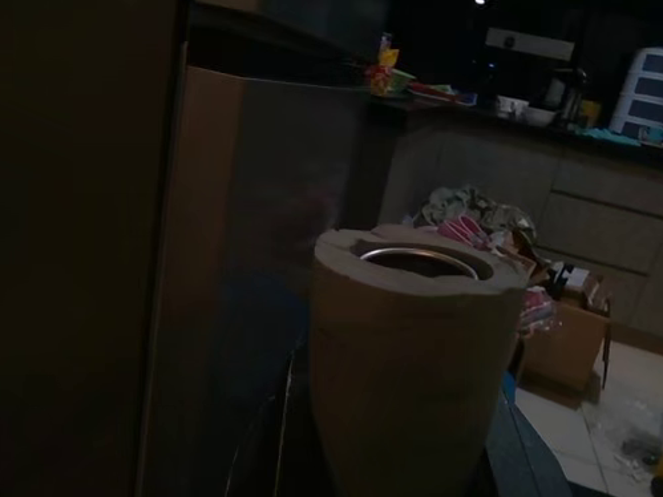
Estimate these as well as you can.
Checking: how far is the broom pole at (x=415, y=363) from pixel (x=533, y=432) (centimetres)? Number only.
2.6
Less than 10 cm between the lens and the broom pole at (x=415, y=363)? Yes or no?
yes
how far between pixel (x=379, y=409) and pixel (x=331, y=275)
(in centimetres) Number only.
1.6
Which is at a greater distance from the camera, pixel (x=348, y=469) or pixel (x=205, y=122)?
pixel (x=205, y=122)
